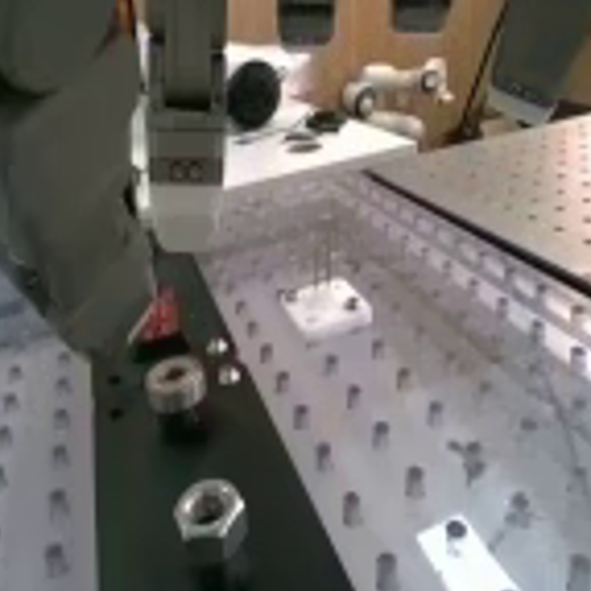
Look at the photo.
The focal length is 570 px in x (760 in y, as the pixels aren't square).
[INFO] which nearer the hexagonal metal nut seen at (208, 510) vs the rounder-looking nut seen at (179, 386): The hexagonal metal nut.
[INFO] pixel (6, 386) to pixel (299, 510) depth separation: 0.099 m.
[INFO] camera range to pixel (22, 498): 0.219 m.
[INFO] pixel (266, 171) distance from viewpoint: 0.833 m.
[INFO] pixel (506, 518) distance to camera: 0.189 m.
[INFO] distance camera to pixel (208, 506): 0.173 m.
